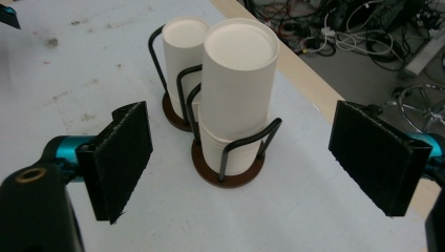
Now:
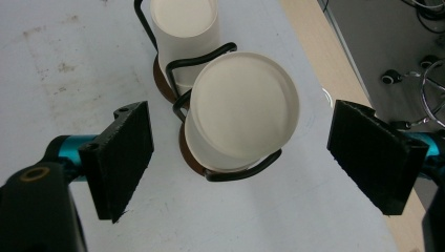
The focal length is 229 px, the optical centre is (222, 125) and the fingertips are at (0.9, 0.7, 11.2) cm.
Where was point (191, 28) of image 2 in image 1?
[192, 42]
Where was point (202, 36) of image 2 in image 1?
[201, 46]
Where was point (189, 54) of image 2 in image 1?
[192, 63]
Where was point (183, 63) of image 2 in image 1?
[188, 71]
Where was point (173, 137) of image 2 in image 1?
[186, 157]
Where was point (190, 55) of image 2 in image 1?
[193, 64]
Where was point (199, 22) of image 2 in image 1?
[197, 38]
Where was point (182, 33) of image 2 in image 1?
[186, 45]
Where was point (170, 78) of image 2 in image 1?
[179, 88]
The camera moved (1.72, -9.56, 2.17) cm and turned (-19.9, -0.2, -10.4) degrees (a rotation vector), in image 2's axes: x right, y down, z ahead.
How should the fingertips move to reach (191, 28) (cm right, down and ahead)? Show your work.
In image 1: (192, 42)
Lens distortion: small
Without the rotation = (192, 42) rotated by (19.9, 0.2, 10.4) degrees = (213, -71)
Parallax in y = -71 - 28 = -99 px
Pixels from centre = -71 - 125 = -196 px
Depth = (focal length × move down - pixels from centre × move ahead) / parallax = (229 × (-9.56) - (-196) × 2.17) / (-99) = (-2189.24 - (-425.32)) / (-99) = -1763.92 / (-99) = 17.8 cm
Right of the camera = (x - centre x) × depth / focal length = (191 - 222) × 17.8 / 229 = -2.4 cm
Down from the camera = (y - centre y) × depth / focal length = (28 - 125) × 17.8 / 229 = -7.5 cm
Offset = (right, down, depth) - fingertips = (-2.4, -7.5, 17.8) - (0.9, 0.7, 11.2) = (-3.3, -8.2, 6.6) cm
Would closing now pinch that exact spot? no
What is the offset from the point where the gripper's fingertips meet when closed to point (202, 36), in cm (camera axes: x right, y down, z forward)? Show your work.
In image 1: (201, 46)
Lens distortion: small
Without the rotation = (201, 46) rotated by (19.9, 0.2, 10.4) degrees = (223, -63)
Parallax in y = -63 - 36 = -99 px
Pixels from centre = -63 - 125 = -188 px
Depth = (focal length × move down - pixels from centre × move ahead) / parallax = (229 × (-9.56) - (-188) × 2.17) / (-99) = (-2189.24 - (-407.96)) / (-99) = -1781.28 / (-99) = 18.0 cm
Right of the camera = (x - centre x) × depth / focal length = (202 - 222) × 18.0 / 229 = -1.6 cm
Down from the camera = (y - centre y) × depth / focal length = (36 - 125) × 18.0 / 229 = -7.0 cm
Offset = (right, down, depth) - fingertips = (-1.6, -7.0, 18.0) - (0.9, 0.7, 11.2) = (-2.5, -7.7, 6.8) cm
Would closing now pinch that exact spot? no
